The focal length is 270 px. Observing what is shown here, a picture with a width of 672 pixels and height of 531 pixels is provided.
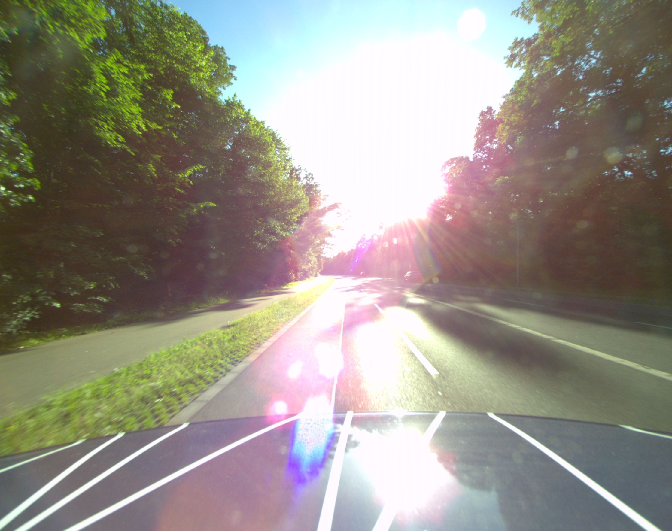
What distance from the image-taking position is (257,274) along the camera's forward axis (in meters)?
25.5

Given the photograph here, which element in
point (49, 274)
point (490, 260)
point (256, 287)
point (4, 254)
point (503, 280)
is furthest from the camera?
point (490, 260)

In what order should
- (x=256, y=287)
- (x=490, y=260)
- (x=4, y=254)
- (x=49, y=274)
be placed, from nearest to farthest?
(x=4, y=254)
(x=49, y=274)
(x=256, y=287)
(x=490, y=260)

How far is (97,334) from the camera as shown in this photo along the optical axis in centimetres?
804

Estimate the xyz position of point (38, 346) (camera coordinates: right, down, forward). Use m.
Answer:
(-6.95, 1.91, 6.76)

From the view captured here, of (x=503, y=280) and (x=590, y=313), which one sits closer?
(x=590, y=313)

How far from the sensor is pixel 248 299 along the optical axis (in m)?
18.5

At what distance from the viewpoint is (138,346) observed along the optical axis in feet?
22.4

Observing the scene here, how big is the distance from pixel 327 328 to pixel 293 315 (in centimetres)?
318

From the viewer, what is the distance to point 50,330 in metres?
8.17

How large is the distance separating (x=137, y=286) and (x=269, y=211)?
8.91 meters

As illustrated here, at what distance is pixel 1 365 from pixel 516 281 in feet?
102

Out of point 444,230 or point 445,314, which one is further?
point 444,230

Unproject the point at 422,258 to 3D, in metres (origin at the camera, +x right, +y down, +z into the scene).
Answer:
(16.86, -1.41, 51.82)

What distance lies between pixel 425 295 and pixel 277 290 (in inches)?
580

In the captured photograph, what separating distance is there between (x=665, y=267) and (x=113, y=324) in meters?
24.5

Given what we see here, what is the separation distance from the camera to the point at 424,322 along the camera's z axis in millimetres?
8502

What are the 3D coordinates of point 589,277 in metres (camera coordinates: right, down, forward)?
(17.24, 0.81, 17.58)

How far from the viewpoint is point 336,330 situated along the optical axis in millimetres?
7781

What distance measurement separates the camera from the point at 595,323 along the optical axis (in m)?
7.08

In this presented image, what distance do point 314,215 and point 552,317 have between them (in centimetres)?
4450

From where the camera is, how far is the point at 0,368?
533cm
